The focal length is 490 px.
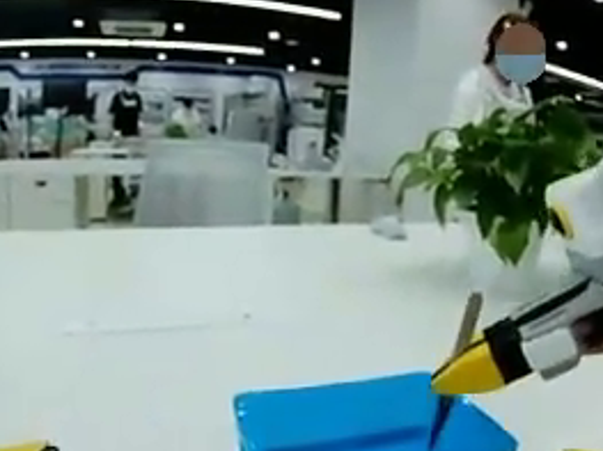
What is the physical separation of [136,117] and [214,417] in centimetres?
492.4

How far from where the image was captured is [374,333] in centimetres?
59.9

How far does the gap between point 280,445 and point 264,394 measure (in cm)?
4.6

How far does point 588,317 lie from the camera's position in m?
0.25

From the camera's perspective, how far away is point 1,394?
1.203ft

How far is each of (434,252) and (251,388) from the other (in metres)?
0.69

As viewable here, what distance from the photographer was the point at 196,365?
0.48 m

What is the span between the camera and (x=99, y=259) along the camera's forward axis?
82.5 centimetres

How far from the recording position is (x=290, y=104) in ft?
16.40

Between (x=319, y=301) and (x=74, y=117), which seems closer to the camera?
(x=319, y=301)

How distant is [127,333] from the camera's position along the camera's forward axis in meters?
0.54

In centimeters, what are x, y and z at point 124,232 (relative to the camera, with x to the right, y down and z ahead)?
(-40.4, 1.7, 105.8)

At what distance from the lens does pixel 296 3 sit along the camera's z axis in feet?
15.40

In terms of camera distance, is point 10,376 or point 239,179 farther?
point 239,179

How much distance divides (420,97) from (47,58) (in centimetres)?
409.6

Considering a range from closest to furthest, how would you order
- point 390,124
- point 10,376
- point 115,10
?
point 10,376
point 390,124
point 115,10

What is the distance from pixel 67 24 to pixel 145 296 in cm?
517.4

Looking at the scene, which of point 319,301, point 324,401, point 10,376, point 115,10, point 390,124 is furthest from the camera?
point 115,10

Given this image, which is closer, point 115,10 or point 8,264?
point 8,264

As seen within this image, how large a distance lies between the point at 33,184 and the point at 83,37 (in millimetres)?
3087

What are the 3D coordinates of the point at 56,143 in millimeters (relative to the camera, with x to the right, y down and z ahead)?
(-2671, -889, 4739)

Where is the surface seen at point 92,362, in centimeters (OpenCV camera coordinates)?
(-21.8, 14.4, 45.9)

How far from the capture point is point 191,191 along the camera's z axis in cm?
168.8
